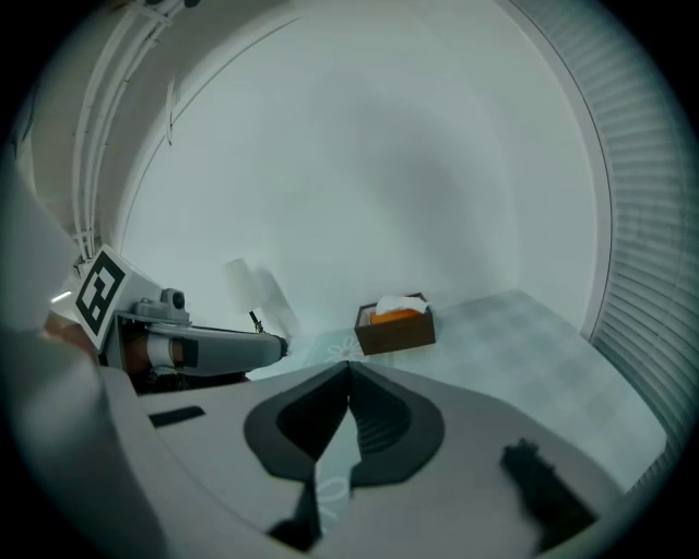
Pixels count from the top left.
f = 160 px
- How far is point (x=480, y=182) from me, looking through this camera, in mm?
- 364mm
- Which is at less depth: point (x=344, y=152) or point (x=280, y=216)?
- point (x=344, y=152)
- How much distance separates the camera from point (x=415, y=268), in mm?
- 479mm
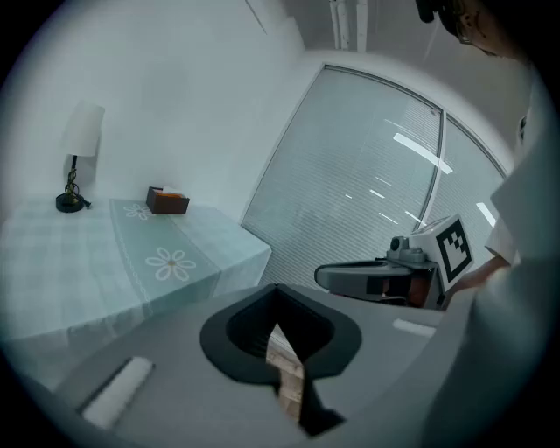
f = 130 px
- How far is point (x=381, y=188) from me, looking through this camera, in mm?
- 680mm
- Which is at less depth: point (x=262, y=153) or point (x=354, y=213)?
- point (x=354, y=213)
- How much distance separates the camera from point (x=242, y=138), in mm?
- 922mm
